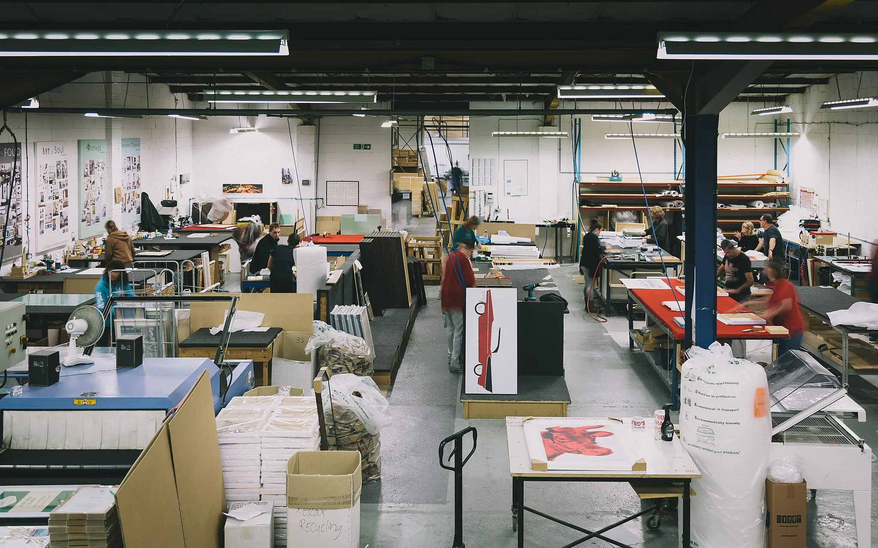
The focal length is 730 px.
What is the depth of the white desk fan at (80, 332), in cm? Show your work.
Endpoints: (87, 305), (80, 364)
Actual span ≈ 36.9 cm
Span in the image = √((87 - 80)² + (364 - 305)²) = 59 px
Distance from the camera = focal length × actual span / span in the image = 730 × 36.9 / 59 = 456.6 cm
